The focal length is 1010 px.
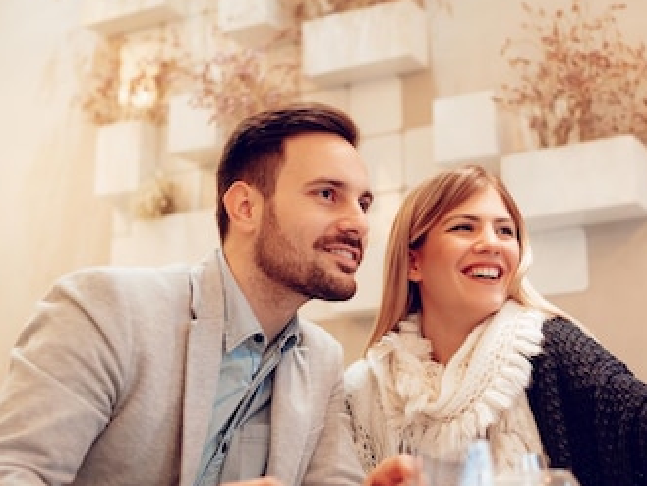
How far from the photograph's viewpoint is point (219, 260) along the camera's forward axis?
1.77 m

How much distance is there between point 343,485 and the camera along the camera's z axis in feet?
5.52

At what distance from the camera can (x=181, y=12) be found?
384 centimetres

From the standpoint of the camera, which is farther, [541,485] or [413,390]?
[413,390]

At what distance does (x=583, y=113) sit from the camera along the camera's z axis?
9.29ft

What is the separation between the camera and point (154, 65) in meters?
3.86

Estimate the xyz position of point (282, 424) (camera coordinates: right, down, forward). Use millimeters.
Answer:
(-67, 298, 1665)

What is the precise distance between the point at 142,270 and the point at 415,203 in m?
0.79

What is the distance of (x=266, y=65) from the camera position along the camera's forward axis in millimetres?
3589

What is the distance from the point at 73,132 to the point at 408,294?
7.47 ft

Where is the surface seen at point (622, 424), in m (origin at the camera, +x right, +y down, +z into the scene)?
(0.56, 0.34, 1.86)

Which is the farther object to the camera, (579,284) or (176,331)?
(579,284)

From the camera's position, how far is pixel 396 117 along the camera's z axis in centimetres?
329

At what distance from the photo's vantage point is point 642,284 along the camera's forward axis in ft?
9.00

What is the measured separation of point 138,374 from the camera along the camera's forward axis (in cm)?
154

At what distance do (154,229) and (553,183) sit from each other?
148 cm

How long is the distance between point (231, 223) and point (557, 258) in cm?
128

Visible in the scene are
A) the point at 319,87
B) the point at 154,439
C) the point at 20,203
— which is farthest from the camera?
the point at 20,203

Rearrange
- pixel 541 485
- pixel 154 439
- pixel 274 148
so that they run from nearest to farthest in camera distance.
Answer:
pixel 541 485, pixel 154 439, pixel 274 148

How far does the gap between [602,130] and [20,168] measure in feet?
8.16

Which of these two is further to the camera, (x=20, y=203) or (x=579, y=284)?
(x=20, y=203)

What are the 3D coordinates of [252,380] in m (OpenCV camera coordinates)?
(-0.12, 0.23, 1.72)

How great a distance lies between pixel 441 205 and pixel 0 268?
252cm
